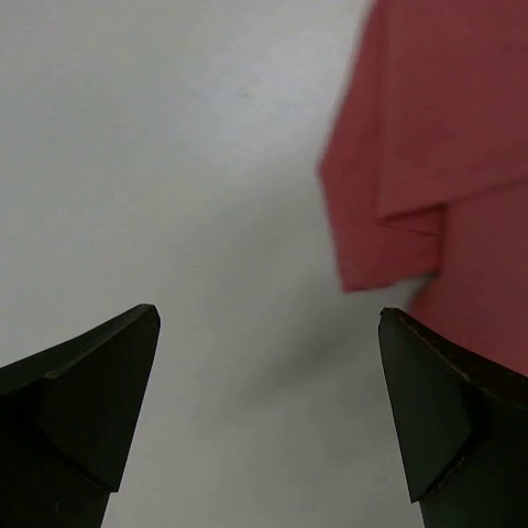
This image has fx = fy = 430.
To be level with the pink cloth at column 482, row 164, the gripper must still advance 0.13 metres.
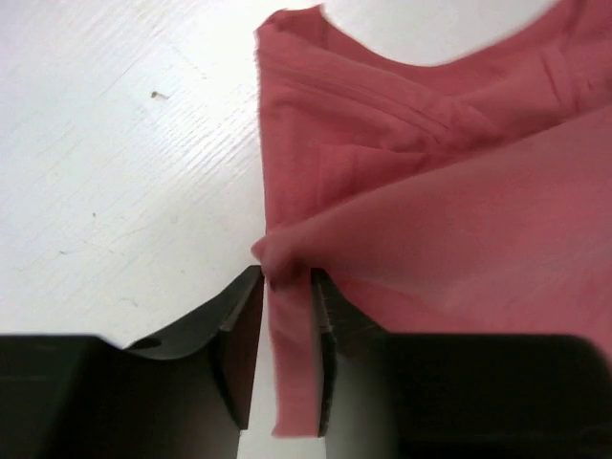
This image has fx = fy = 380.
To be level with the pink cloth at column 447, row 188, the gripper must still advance 0.05 metres.
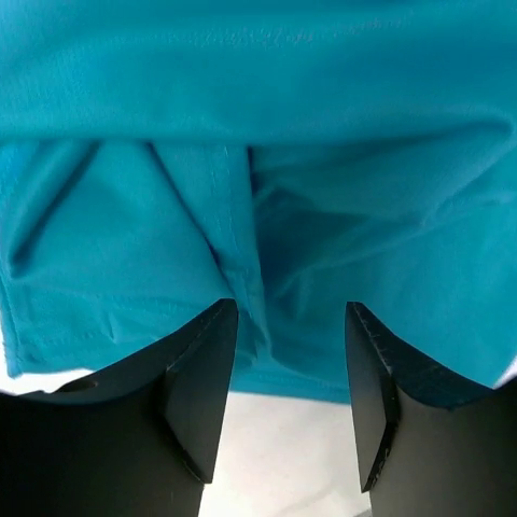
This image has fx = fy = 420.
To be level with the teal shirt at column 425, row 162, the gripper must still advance 0.04 metres.
